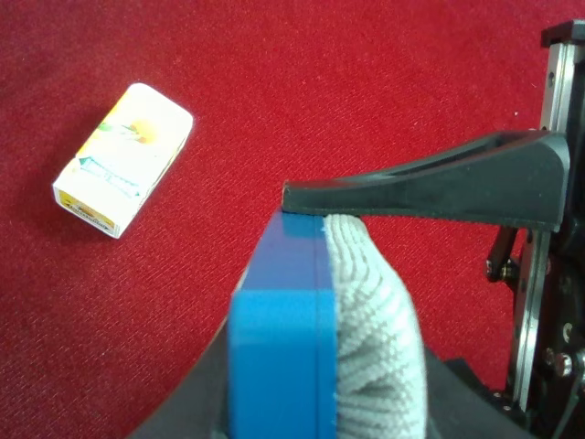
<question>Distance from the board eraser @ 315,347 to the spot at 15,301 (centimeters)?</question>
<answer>~28.9 centimeters.</answer>
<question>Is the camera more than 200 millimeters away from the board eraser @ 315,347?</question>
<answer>No.</answer>
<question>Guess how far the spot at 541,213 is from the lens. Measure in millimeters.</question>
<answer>~138 millimeters.</answer>
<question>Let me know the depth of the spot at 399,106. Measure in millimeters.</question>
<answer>~440 millimeters.</answer>
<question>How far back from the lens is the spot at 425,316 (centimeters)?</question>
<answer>~39.9 centimeters.</answer>
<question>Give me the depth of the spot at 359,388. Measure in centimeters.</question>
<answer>~7.7 centimeters.</answer>
